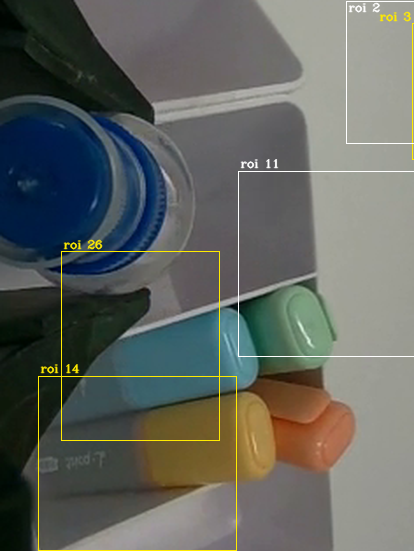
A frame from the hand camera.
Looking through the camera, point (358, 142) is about 35.1 cm away.
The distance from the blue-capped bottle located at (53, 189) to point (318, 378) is 13.7 cm.
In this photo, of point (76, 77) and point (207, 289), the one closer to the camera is point (76, 77).
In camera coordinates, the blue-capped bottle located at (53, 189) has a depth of 9.0 cm.
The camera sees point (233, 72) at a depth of 19.2 cm.
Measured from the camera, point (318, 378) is 20.9 cm away.
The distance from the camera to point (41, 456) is 24.3 cm.
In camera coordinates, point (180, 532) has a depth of 28.3 cm.
